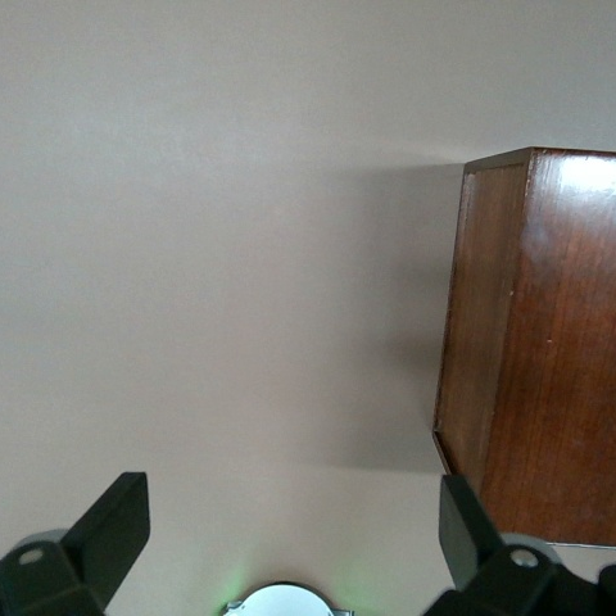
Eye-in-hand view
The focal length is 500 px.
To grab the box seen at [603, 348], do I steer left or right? Right.
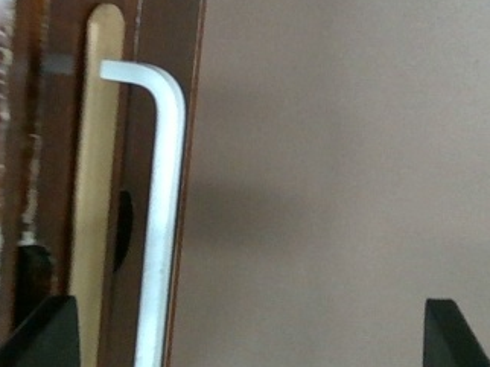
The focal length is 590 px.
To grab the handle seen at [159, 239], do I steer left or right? Left.
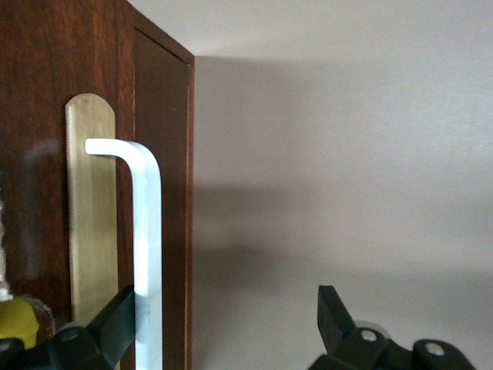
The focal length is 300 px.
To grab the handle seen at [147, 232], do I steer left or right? Left.
